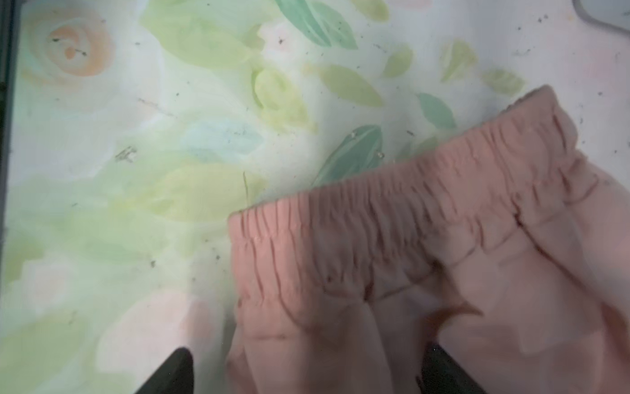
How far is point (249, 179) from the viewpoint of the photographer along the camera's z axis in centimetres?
13.5

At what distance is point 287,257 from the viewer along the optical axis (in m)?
0.131

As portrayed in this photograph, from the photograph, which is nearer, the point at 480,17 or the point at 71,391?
the point at 71,391

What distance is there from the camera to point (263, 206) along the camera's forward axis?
13.0 cm

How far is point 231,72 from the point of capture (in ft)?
0.454

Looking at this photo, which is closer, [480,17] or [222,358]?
[222,358]

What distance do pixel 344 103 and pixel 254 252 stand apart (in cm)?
8.1

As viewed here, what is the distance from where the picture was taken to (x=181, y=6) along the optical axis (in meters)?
0.135

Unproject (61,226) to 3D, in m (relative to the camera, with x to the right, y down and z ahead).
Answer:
(-0.098, 0.011, 0.113)

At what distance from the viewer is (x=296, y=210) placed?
133 mm

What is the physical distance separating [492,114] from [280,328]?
160 mm

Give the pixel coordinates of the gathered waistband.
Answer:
(401, 205)

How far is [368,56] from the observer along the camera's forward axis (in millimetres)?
160

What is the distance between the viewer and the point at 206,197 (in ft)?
0.424

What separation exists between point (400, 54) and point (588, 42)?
148 mm

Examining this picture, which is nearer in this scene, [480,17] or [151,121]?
[151,121]

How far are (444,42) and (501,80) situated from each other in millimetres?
41

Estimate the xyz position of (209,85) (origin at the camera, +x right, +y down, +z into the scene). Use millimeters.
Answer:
(-48, -47, 135)
